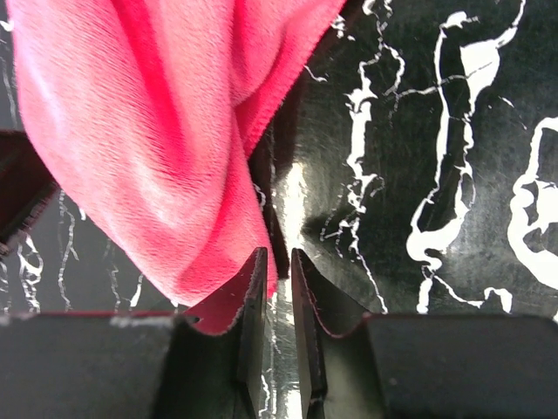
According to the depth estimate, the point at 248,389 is 0.077 m from the camera.
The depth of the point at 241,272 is 0.113 m.
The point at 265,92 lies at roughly 0.152 m from the camera.
